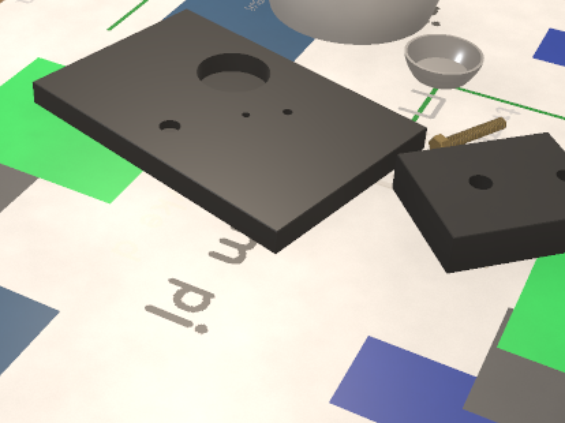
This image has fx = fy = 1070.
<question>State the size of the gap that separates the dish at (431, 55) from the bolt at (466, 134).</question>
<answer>about 4.1 cm</answer>
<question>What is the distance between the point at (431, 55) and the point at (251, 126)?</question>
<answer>about 16.4 cm</answer>
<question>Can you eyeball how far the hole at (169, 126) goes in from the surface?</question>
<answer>about 0.6 cm</answer>
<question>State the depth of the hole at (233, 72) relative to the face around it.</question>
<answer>about 1.4 cm</answer>
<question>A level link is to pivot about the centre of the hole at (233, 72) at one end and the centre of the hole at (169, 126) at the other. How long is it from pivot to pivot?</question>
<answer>about 7.2 cm</answer>
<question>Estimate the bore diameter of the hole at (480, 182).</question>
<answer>about 1.3 cm</answer>
